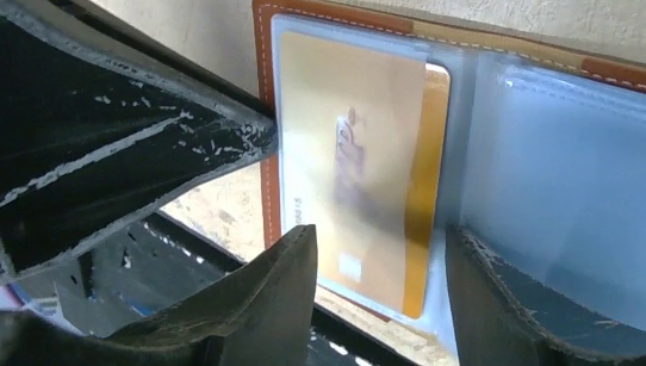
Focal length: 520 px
When the spot at (539,56) and the spot at (233,218) are compared by distance to the camera, the closer is the spot at (539,56).
From the viewpoint of this photo, the spot at (286,209) is 182 mm away.
The image puts the spot at (30,121) at a depth of 127 mm.
